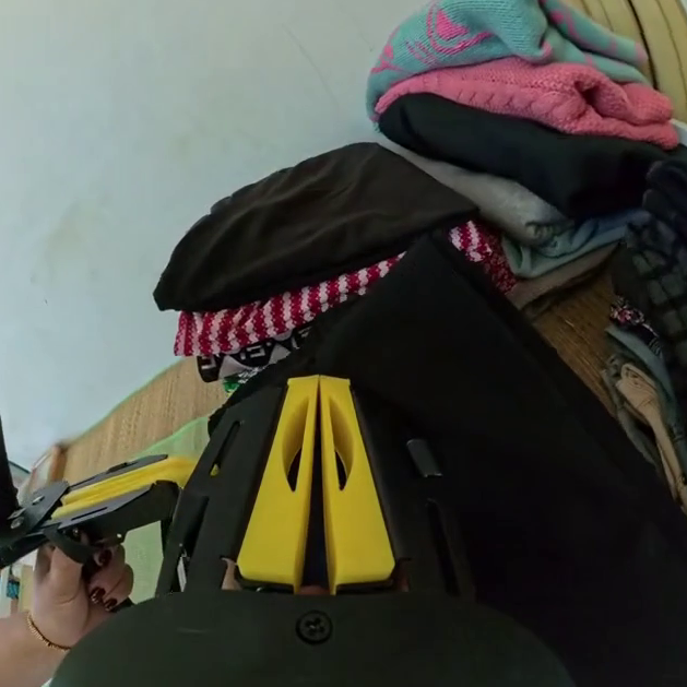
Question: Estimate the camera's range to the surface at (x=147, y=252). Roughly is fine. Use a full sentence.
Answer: The surface at (x=147, y=252) sits 508 mm from the camera.

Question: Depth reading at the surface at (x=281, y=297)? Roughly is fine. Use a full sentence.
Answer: In camera coordinates, the surface at (x=281, y=297) has a depth of 220 mm.

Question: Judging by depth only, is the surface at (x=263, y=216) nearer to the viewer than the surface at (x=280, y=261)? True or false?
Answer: False

